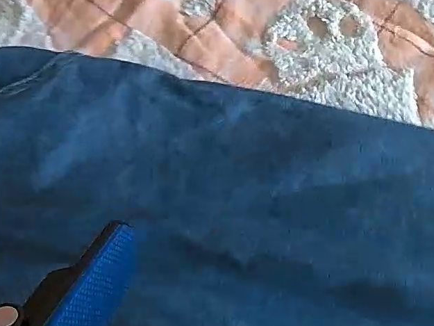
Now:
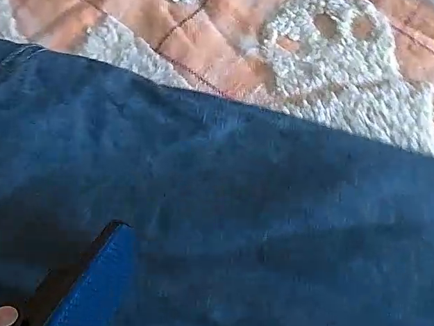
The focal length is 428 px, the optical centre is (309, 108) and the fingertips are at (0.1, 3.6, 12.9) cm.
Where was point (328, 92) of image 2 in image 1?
[322, 80]
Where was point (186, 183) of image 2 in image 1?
[207, 157]
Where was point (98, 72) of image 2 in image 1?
[131, 71]
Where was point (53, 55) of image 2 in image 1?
[91, 60]
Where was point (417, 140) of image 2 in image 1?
[400, 114]
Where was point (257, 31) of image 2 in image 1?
[260, 35]
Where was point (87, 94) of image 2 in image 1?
[123, 90]
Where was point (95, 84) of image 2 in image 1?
[129, 81]
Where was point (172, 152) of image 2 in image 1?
[194, 133]
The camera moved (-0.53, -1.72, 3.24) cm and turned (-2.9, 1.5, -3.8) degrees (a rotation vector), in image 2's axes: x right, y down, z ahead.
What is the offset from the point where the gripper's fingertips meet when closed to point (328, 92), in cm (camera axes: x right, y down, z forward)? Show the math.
Same point in image 1: (322, 80)
Lens distortion: small
Corrected for the turn = (322, 80) rotated by (2.9, -1.5, 3.8) degrees = (313, 59)
Disparity in y = 59 - 92 = -33 px
Pixels from centre = 59 - 108 = -49 px
Depth = (focal length × move down - pixels from centre × move ahead) / disparity = (428 × (-1.72) - (-49) × 3.24) / (-33) = (-736.16 - (-158.76)) / (-33) = -577.4 / (-33) = 17.5 cm
Right of the camera = (x - centre x) × depth / focal length = (328 - 309) × 17.5 / 428 = 0.8 cm
Down from the camera = (y - centre y) × depth / focal length = (92 - 108) × 17.5 / 428 = -0.7 cm
From the fingertips = (right, down, depth) - fingertips = (0.8, -0.7, 17.5) - (0.1, 3.6, 12.9) = (0.7, -4.3, 4.6) cm
Would closing now pinch that exact spot? no
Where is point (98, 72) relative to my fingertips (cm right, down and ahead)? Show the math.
Same point in image 1: (131, 71)
Lens distortion: large, but it mostly cancels out here
Corrected for the turn = (131, 71) rotated by (2.9, -1.5, 3.8) degrees = (120, 36)
Disparity in y = 36 - 72 = -36 px
Pixels from centre = 36 - 108 = -72 px
Depth = (focal length × move down - pixels from centre × move ahead) / disparity = (428 × (-1.72) - (-72) × 3.24) / (-36) = (-736.16 - (-233.28)) / (-36) = -502.88 / (-36) = 14.0 cm
Right of the camera ≈ -7.5 cm
Down from the camera ≈ -1.3 cm
From the fingertips = (right, down, depth) - fingertips = (-7.5, -1.3, 14.0) - (0.1, 3.6, 12.9) = (-7.6, -4.9, 1.1) cm
Would closing now pinch that exact spot? no
